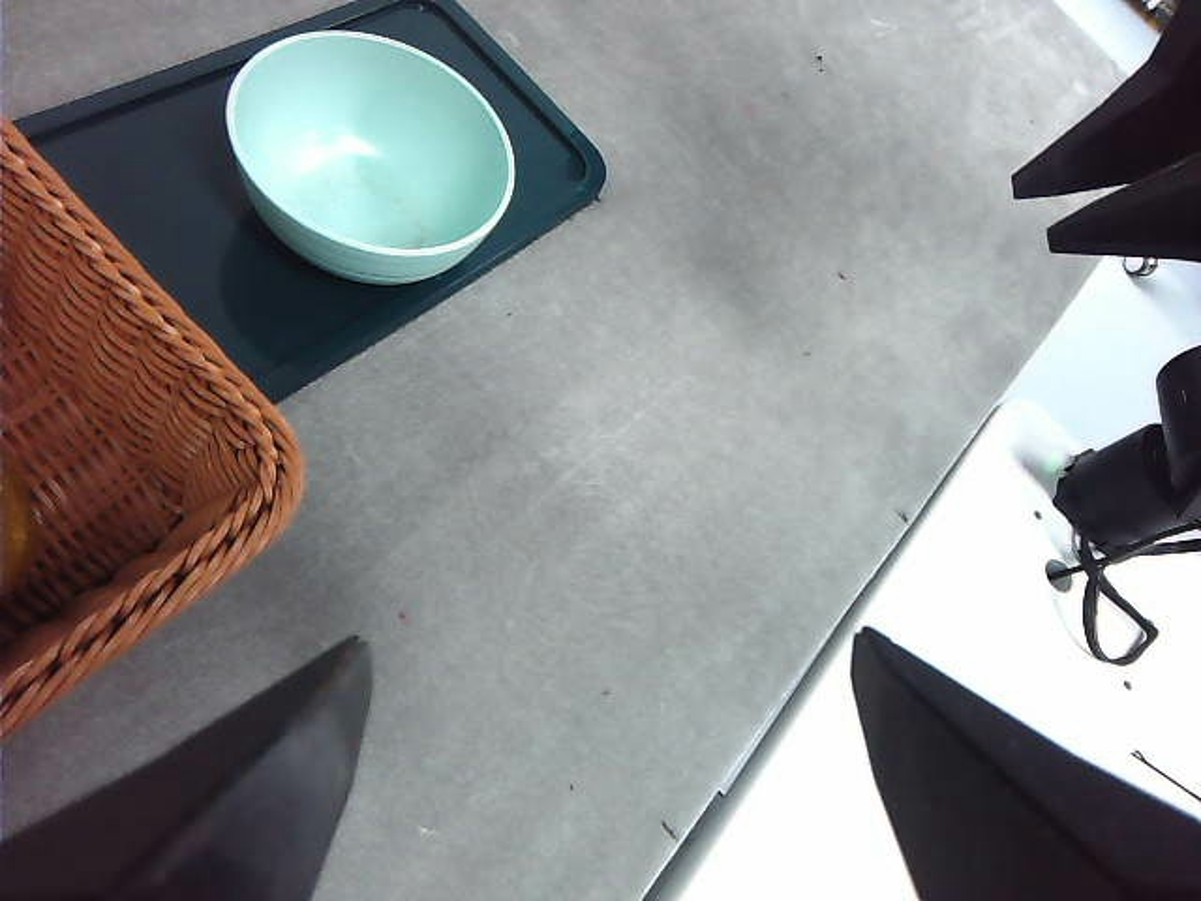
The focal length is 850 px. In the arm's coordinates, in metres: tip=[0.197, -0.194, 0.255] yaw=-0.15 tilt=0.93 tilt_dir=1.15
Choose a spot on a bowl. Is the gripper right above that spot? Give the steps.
Bowl: pixel (370, 151)
Where the gripper would land: (410, 836)
Error right in the image ≈ -0.058 m
Error up in the image ≈ 0.306 m
Image right, in the arm's axes = (cos(yaw), sin(yaw)) = (cos(-0.15), sin(-0.15)) = (0.989, -0.149)
Image up, in the arm's axes = (-sin(yaw), cos(yaw)) = (0.149, 0.989)
Move = error right · image right + error up · image up = -0.058 · (0.989, -0.149) + 0.306 · (0.149, 0.989) = (-0.012, 0.311) m
Goal = tip + move = (0.197, -0.194) + (-0.012, 0.311) = (0.185, 0.117) m
Length of the move = √((-0.012)² + 0.311²) = 0.311 m
Lined up (within 0.02 m)? 0.311 ≥ 0.02, so no
